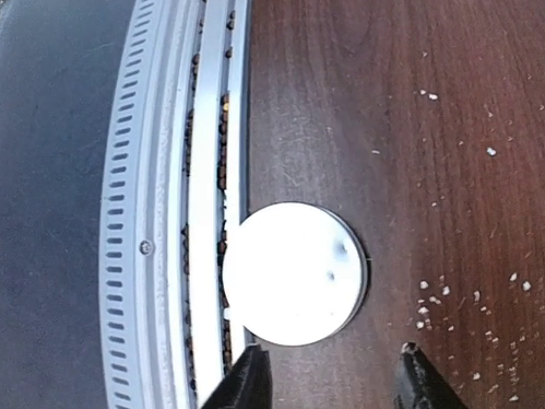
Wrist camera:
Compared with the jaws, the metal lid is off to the left.
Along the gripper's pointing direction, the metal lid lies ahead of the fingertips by ten centimetres.
